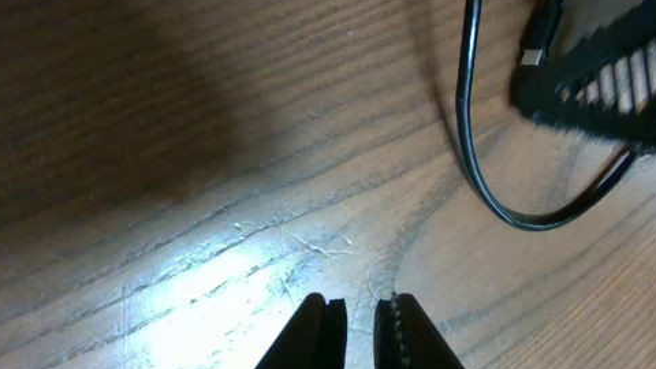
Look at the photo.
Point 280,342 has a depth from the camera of 7.3 cm.
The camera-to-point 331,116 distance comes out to 14.3 cm.
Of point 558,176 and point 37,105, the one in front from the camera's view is point 37,105.
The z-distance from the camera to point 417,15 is 14.8 cm.
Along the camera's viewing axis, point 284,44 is 13.3 cm out.
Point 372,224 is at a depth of 15.6 cm.
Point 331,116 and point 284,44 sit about 2.7 cm from each other.
